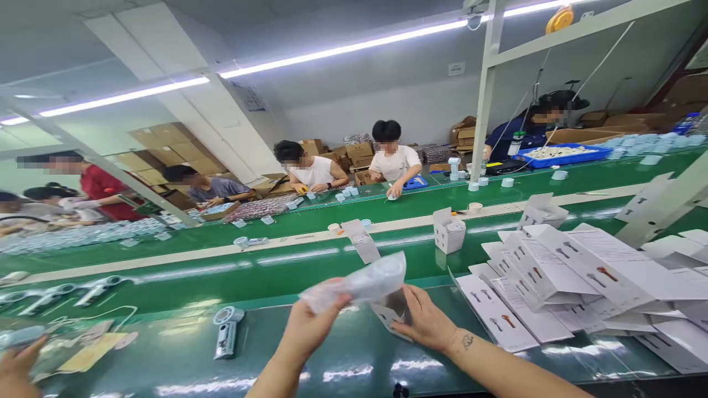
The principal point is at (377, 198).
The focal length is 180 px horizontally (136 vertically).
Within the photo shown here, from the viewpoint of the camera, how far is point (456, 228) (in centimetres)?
60.7

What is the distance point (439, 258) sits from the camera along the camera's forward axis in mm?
742

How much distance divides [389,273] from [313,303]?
0.136 metres

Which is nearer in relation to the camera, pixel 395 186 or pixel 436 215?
pixel 436 215

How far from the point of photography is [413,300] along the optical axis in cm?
35.9

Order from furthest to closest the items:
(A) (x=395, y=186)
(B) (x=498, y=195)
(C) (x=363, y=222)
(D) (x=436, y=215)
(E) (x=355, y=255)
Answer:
(B) (x=498, y=195), (A) (x=395, y=186), (C) (x=363, y=222), (E) (x=355, y=255), (D) (x=436, y=215)

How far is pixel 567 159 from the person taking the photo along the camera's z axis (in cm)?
117.9

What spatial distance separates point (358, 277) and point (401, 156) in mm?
1271

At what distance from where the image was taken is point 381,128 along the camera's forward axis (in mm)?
1197

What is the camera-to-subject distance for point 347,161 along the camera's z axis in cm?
366.5

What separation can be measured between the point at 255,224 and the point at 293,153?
2.561 ft

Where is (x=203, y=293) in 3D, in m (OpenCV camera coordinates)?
(-0.825, 0.596, 0.829)

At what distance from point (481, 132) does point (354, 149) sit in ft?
9.545

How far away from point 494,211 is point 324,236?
34.68 inches

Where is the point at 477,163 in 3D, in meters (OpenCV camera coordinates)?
(0.608, -0.287, 1.072)

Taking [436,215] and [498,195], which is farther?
[498,195]

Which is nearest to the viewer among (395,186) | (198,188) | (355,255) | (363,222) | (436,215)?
(436,215)

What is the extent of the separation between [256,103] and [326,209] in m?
3.636

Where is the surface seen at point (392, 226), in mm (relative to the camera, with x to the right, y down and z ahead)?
(73, 181, 871)

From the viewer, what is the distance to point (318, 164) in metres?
1.386

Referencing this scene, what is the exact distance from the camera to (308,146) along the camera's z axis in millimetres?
3590

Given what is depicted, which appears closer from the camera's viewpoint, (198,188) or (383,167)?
(383,167)

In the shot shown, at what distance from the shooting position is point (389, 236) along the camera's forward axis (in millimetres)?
836
